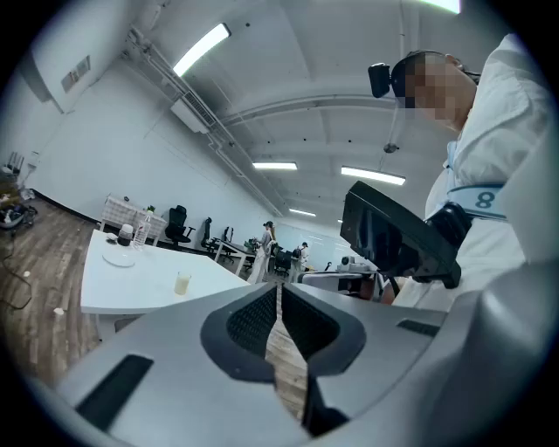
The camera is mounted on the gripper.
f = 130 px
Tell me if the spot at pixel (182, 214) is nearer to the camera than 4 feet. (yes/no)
No.
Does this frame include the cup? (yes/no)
Yes.
